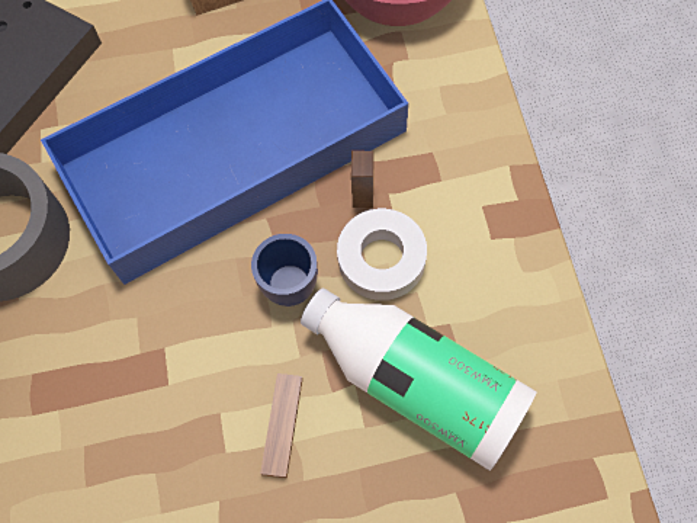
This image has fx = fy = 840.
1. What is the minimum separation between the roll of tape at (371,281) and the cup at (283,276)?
1.7 centimetres
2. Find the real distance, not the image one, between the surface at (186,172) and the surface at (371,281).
17.5 centimetres
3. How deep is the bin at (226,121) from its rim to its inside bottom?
3.8 centimetres
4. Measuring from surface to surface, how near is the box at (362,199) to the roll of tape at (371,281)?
1.0 centimetres
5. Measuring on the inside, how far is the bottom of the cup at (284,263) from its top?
4.0 centimetres
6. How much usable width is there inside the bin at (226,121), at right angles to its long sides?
11.2 centimetres
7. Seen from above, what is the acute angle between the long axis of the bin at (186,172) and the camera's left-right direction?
31 degrees
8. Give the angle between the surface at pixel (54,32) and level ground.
0 degrees
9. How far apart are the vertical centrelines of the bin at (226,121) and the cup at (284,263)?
12.6 centimetres
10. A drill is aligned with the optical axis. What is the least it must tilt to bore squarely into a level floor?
22 degrees
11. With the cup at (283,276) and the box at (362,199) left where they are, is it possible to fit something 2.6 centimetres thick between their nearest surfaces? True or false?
True
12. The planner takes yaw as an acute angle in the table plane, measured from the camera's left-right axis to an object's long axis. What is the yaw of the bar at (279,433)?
82 degrees
